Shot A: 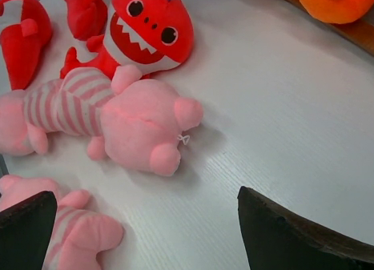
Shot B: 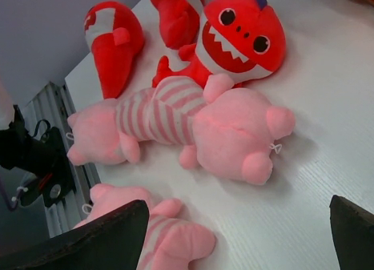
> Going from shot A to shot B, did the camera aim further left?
yes
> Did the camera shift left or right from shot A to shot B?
left
